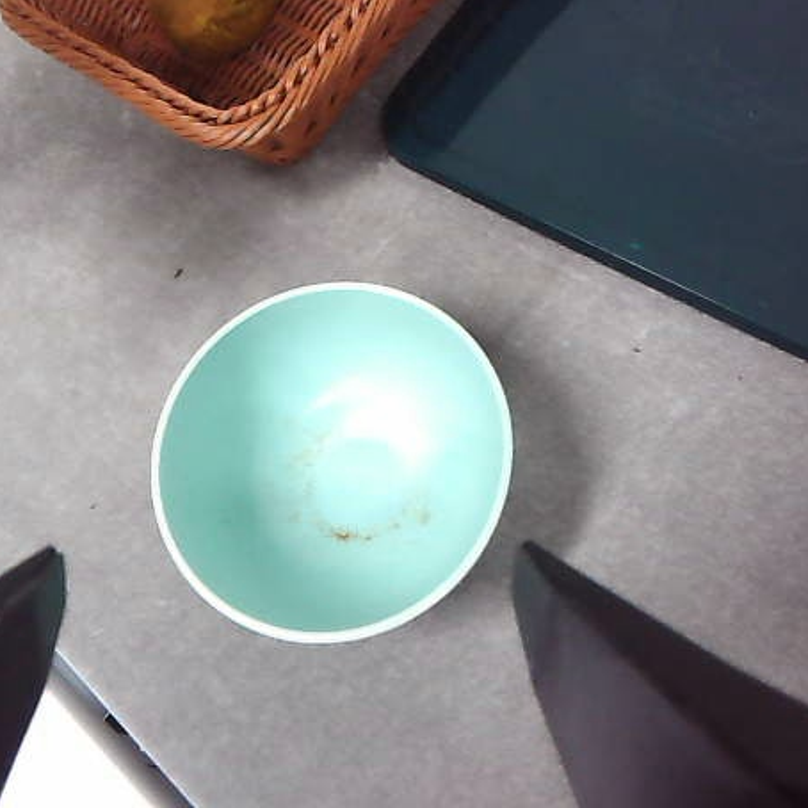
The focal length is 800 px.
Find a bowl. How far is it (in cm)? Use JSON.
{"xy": [326, 461], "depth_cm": 31.6}
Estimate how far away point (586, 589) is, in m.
0.103
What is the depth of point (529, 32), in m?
0.359
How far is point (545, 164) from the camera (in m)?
0.332
